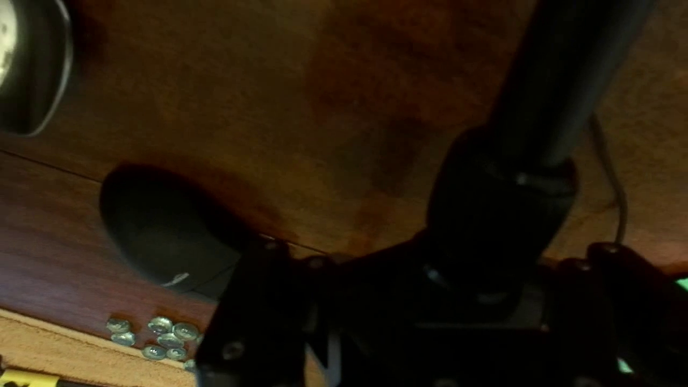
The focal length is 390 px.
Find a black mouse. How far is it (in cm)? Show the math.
Location: (183, 239)
Edge pixels: (139, 272), (196, 186)
Size in the image = √((196 − 139)² + (272 − 186)²) = 103 px
Actual size ≈ 5.1 cm
Distance from the camera = focal length × actual size ÷ size in the image = 390 × 5.1 ÷ 103 = 19.3 cm
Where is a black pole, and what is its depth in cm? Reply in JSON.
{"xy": [524, 119], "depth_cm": 8.0}
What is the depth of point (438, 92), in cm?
14.4
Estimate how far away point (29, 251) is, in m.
0.245
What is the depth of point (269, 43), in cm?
13.6
